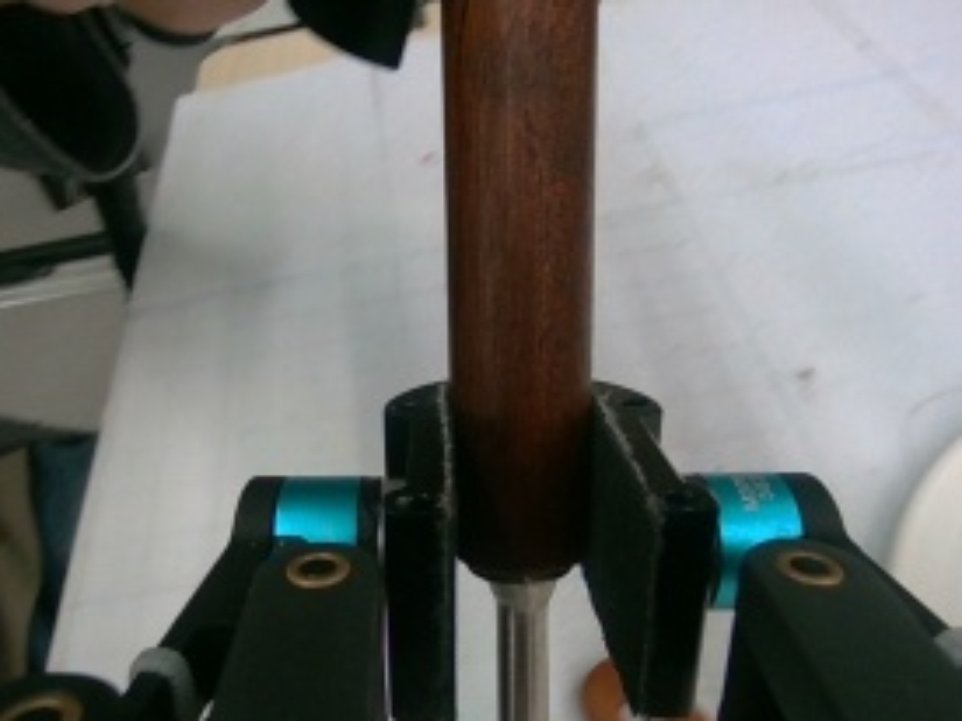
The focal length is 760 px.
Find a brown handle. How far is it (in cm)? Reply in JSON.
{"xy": [515, 43], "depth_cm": 8.3}
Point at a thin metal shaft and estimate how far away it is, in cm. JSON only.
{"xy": [522, 600], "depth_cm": 9.6}
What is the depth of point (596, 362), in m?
0.279
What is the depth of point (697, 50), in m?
0.404
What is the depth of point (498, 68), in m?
0.082
